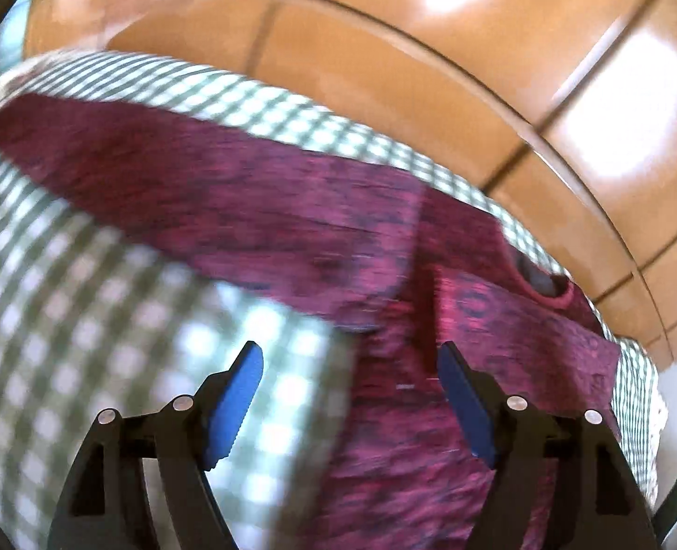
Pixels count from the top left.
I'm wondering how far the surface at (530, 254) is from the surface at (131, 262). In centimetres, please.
roughly 46.8 centimetres
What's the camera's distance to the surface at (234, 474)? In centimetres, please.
roughly 11.3 centimetres
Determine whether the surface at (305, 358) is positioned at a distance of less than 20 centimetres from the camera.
yes
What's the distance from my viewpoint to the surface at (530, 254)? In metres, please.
roughly 0.362 metres
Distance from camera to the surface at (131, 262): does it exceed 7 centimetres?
yes
